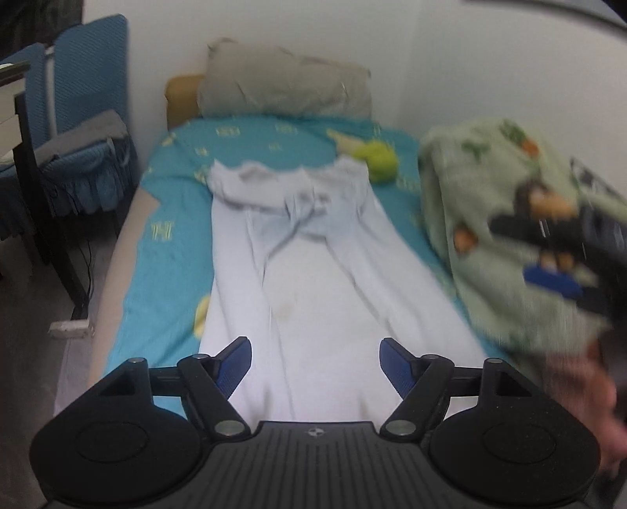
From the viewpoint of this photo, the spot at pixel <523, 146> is 39.7cm away.
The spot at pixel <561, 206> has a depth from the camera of 29.7cm.
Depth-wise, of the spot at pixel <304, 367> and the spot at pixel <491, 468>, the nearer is the spot at pixel <491, 468>.
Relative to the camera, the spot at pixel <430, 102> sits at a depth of 112.6cm.
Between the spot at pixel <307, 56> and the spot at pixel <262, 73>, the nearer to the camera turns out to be the spot at pixel <262, 73>.
